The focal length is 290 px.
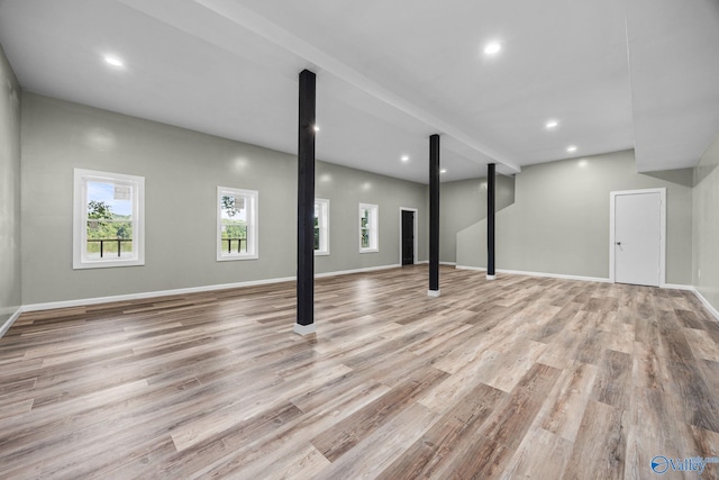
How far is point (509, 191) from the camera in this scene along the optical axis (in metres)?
8.88

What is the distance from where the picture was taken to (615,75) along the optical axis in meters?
3.59

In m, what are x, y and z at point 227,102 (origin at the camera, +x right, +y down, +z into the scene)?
(-2.03, -2.11, 4.41)

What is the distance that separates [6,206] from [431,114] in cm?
579

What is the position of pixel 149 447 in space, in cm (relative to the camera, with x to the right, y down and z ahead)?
(-110, 109, 151)

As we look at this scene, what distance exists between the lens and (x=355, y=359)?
2600mm

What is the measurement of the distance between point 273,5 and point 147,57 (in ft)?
6.03

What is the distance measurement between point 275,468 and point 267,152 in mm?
6388

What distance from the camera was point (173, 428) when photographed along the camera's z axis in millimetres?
1658

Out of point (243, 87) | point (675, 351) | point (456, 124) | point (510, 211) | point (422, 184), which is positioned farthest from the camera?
point (422, 184)

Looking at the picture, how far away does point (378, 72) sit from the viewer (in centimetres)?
356

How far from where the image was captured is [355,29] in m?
2.83

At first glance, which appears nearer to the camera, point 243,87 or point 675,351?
point 675,351

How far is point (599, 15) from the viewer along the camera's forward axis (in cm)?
264

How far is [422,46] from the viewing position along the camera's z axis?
3.09 meters

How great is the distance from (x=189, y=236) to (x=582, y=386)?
6121 mm

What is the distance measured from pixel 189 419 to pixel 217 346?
1.20 m

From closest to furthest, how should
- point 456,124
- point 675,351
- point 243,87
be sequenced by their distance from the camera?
point 675,351 → point 243,87 → point 456,124

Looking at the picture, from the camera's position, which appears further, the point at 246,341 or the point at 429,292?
the point at 429,292

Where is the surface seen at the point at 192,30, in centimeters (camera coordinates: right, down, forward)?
(-153, -191, 263)

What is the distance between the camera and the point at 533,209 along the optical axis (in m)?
8.02

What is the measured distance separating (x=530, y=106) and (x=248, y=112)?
14.9 feet
